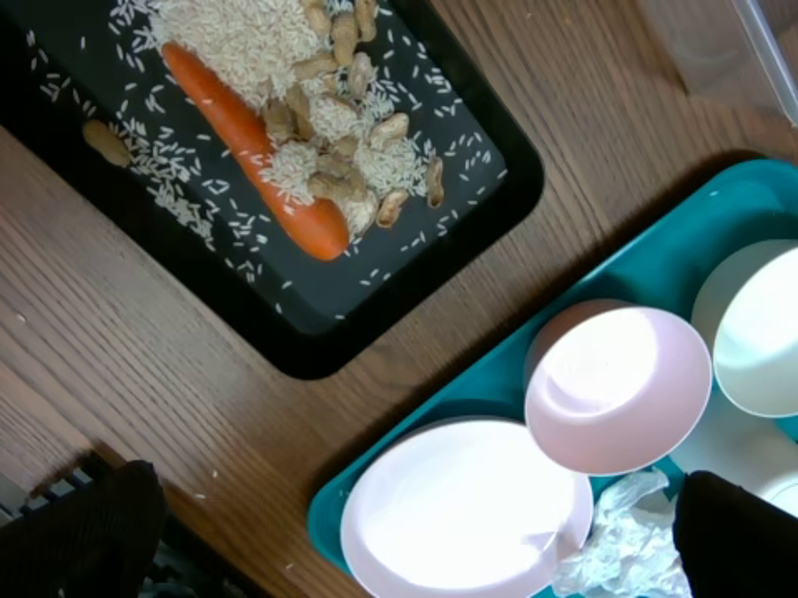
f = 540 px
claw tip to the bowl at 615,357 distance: 12 inches
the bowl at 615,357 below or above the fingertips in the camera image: above
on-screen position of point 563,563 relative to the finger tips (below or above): below
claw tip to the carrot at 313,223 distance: 9 inches
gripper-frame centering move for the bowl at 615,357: 5 inches right; 5 inches down
